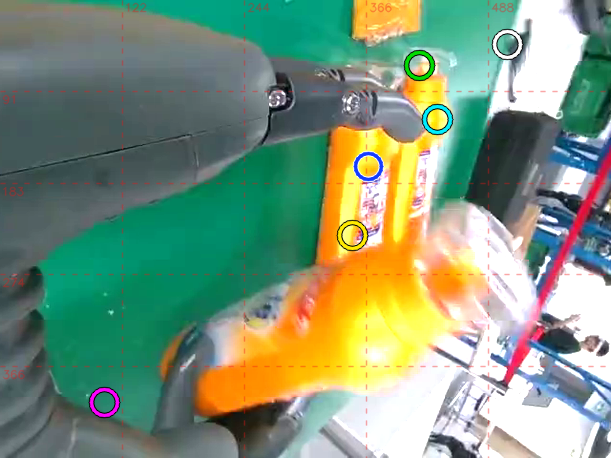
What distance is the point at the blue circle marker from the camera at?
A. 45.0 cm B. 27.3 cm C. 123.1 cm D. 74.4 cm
A
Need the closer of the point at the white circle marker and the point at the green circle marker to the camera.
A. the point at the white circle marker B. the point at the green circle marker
B
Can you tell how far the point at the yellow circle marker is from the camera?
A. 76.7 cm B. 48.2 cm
B
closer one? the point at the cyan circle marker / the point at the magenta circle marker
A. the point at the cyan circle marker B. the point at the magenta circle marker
B
